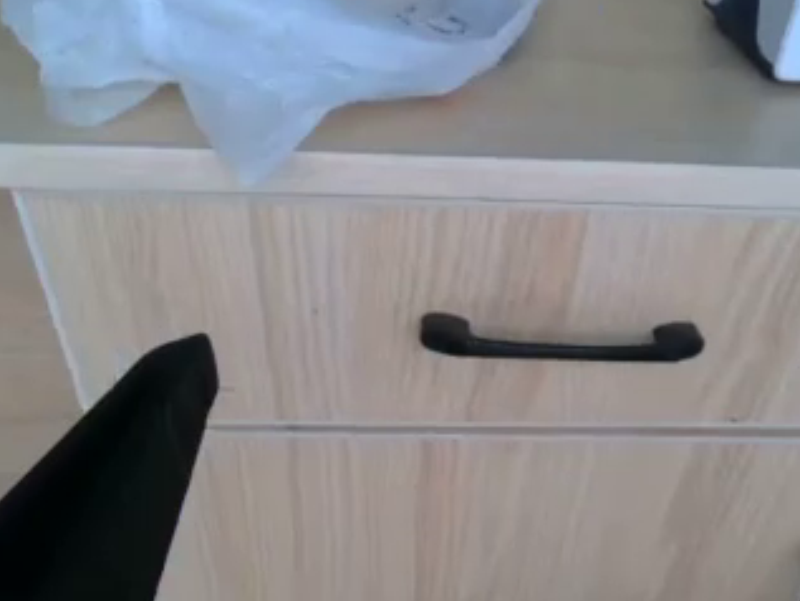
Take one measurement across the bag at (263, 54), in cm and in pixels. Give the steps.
Actual size ≈ 17.2 cm
Opposite edges: (34, 54), (503, 54)
Size in the image = 503 - 34 = 469 px
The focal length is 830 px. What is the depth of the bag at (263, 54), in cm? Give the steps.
Distance = focal length × actual size / size in the image = 830 × 17.2 / 469 = 30.4 cm
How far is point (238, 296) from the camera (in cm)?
34.2
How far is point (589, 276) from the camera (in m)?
0.348
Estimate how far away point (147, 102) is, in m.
0.319
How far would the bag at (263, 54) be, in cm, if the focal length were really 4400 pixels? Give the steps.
Distance = focal length × actual size / size in the image = 4400 × 17.2 / 469 = 161.4 cm
